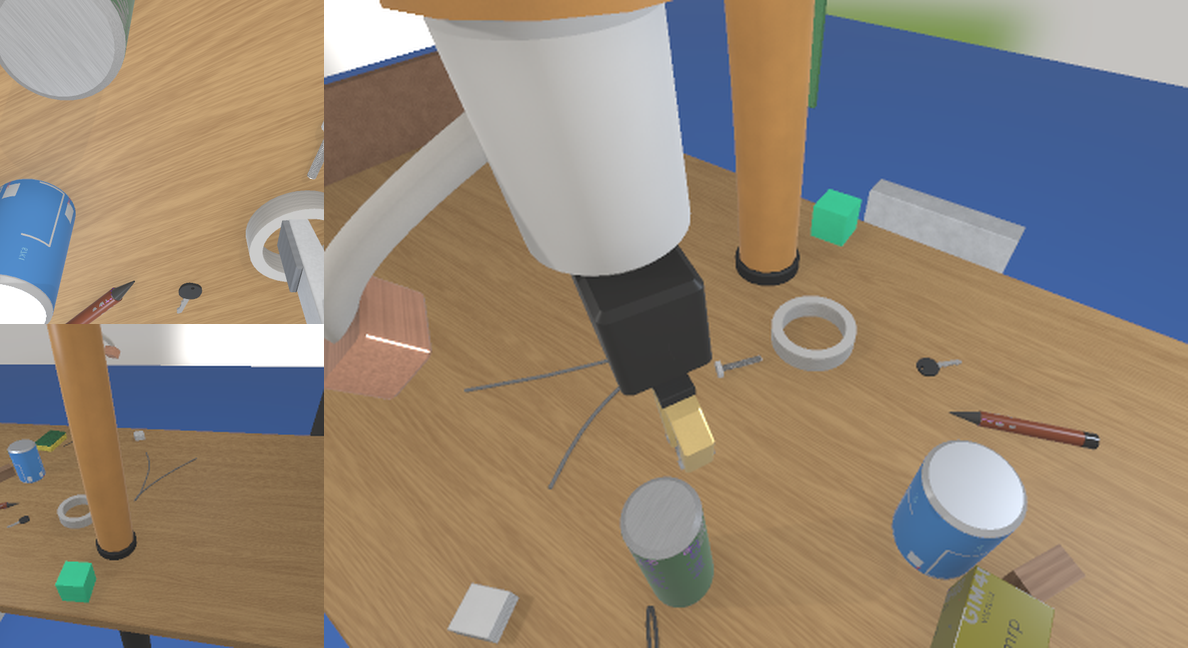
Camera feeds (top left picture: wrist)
> Could you tell me how far to the left or right the marker at (x=101, y=305) is from the fingers? In millimetres, please.
left: 64mm
> How far is it, along the gripper's heading, from the fingertips to the key at (x=188, y=294)? In millimetres, please.
212mm
> how far is the can at (x=20, y=255) in front of gripper along the direction its pointing
In millimetres, please.
126mm
> Please estimate how far the roll of tape at (x=300, y=210) lies ahead of the gripper tips along its pointing axis. In millimetres, please.
190mm
> side-to-side offset of the roll of tape at (x=300, y=210) from fingertips
In millimetres, please.
right: 123mm
